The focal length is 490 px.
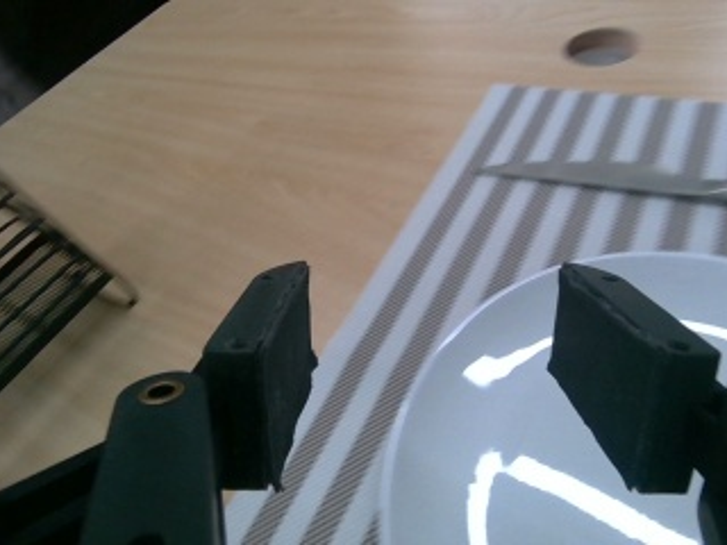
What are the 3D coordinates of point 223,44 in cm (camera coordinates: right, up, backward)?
(-14.3, 23.5, -51.4)

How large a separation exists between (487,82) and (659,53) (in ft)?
0.371

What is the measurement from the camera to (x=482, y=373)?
204 millimetres

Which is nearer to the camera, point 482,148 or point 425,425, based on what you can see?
point 425,425

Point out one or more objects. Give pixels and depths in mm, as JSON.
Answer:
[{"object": "knife", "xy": [694, 182], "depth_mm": 239}]

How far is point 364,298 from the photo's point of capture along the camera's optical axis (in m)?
0.257

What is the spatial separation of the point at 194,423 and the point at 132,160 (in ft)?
1.331

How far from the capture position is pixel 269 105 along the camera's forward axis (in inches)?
16.11

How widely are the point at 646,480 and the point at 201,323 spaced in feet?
0.812

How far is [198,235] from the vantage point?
0.329 m

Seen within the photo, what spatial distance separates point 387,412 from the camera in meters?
0.215

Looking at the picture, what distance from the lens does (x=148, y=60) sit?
541mm

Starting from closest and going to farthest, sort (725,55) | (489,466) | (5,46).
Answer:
(489,466)
(725,55)
(5,46)

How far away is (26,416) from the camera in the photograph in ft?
0.897

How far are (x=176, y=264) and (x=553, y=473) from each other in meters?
0.246

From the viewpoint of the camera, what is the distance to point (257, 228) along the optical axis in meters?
0.317

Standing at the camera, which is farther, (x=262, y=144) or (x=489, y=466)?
(x=262, y=144)

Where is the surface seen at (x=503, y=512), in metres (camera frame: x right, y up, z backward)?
(0.051, -0.088, -0.177)
